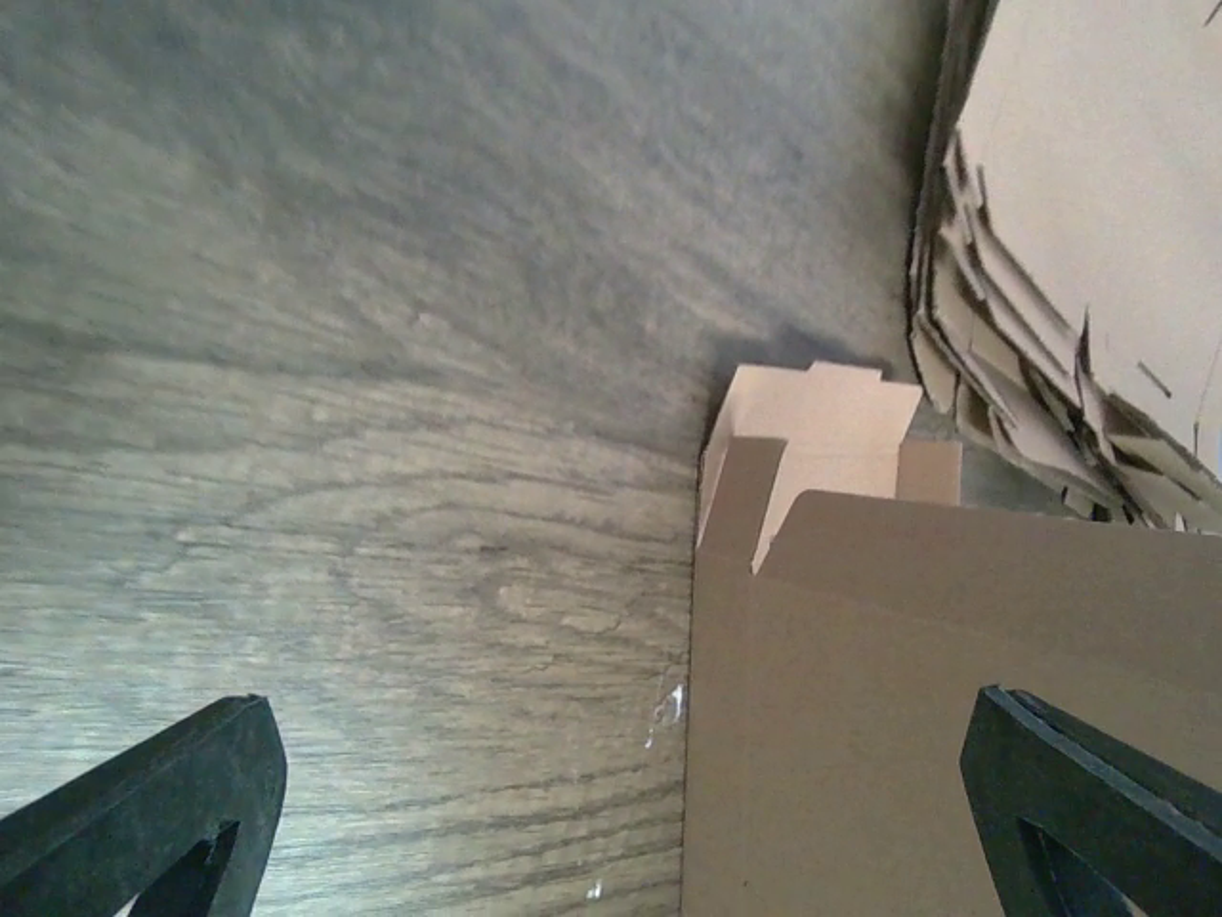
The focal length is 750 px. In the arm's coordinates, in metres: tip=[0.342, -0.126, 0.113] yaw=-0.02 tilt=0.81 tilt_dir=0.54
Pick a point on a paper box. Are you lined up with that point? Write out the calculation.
Paper box: pixel (850, 631)
Spot straight below the gripper: (325, 606)
Gap right in the image ≈ 0.111 m
Gap up in the image ≈ -0.014 m
Image right, in the arm's axes = (cos(yaw), sin(yaw)) = (cos(-0.02), sin(-0.02)) = (1.000, -0.020)
Image up, in the arm's axes = (-sin(yaw), cos(yaw)) = (0.020, 1.000)
Move = gap right × image right + gap up × image up = 0.111 × (1.000, -0.020) + (-0.014) × (0.020, 1.000) = (0.111, -0.016) m
New position = tip + move = (0.342, -0.126) + (0.111, -0.016) = (0.453, -0.142) m
Length of the move = √(0.111² + (-0.016)²) = 0.112 m
Lined up (within 0.02 m)? 0.112 ≥ 0.02, so no
